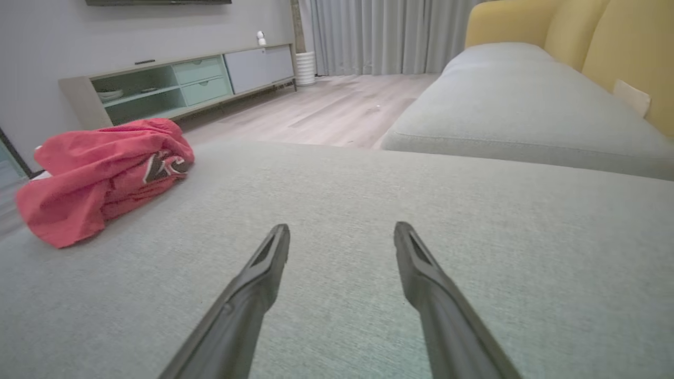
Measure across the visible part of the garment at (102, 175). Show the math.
True span ≈ 11.0 cm
Endpoints: (75, 131), (125, 213)
Span in pixels = √((125 - 75)² + (213 - 131)²) = 96 px
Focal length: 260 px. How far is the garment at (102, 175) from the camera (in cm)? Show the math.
Distance = focal length · true span / span in pixels = 260 · 11.0 / 96 = 29.8 cm
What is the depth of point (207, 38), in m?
2.370
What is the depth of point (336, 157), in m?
0.391
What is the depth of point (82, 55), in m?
1.617
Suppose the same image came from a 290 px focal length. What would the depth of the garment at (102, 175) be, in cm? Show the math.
Distance = focal length · true span / span in pixels = 290 · 11.0 / 96 = 33.2 cm
